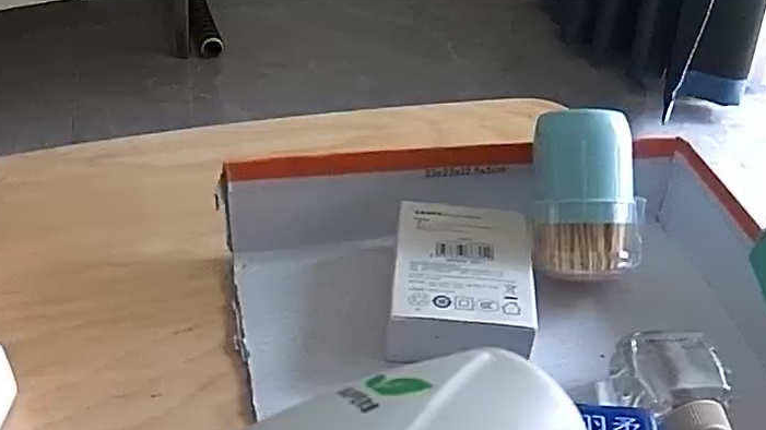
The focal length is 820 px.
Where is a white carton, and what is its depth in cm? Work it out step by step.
Position in the image: (463, 277)
Edge pixels: (391, 281), (533, 281)
Size in pixels = 533 - 391 = 142 px
Actual size ≈ 5.9 cm
Depth = focal length × actual size / size in pixels = 820 × 5.9 / 142 = 34.1 cm
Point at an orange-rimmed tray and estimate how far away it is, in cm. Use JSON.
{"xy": [706, 191], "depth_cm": 37.7}
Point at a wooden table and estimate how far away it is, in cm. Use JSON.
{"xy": [67, 269], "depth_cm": 36.5}
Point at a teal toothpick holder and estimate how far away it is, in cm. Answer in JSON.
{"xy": [585, 191], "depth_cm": 34.4}
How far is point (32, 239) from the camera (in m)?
0.378
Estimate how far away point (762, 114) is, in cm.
136.3
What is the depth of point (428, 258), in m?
0.340
